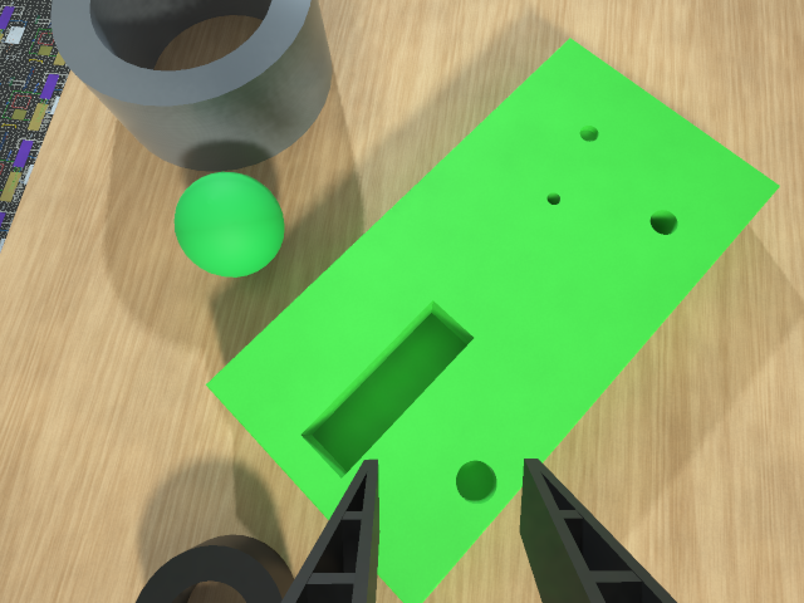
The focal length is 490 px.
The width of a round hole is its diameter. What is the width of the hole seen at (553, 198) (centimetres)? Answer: 0.5
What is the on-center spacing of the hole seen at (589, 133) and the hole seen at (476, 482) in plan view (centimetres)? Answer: 14.6
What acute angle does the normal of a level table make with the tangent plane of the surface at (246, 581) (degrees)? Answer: 90
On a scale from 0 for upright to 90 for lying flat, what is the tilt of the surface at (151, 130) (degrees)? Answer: 0
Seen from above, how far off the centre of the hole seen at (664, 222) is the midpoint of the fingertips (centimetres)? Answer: 13.0
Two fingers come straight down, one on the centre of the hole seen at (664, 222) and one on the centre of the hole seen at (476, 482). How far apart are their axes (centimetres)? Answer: 12.4
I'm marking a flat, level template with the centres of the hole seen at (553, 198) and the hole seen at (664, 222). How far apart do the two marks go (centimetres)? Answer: 4.3
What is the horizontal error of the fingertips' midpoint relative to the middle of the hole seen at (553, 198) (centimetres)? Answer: 11.5
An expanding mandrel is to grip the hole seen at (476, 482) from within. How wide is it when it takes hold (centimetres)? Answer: 1.4
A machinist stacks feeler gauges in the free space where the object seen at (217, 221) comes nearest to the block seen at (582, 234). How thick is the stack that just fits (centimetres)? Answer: 2.3
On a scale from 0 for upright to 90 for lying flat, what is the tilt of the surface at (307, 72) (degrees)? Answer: 0
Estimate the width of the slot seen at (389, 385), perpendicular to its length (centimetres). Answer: 2.1
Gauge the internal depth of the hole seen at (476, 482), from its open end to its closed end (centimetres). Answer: 0.8
